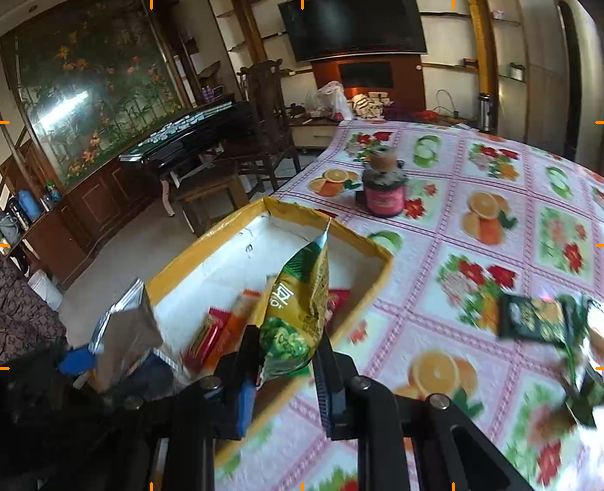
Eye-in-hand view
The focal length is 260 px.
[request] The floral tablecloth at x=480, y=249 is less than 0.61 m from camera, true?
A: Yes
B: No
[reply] A
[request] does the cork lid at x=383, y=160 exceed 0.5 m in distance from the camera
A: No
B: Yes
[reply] A
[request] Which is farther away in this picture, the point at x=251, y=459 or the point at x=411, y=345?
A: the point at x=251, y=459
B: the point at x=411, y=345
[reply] B
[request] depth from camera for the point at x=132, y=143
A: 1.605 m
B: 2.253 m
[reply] B
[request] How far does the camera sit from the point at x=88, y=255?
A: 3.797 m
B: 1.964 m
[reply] B
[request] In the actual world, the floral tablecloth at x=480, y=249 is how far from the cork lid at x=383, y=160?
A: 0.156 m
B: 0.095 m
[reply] A
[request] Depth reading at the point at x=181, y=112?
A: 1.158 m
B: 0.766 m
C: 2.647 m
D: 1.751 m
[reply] C
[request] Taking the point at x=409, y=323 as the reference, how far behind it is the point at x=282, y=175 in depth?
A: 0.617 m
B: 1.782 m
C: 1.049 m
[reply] B
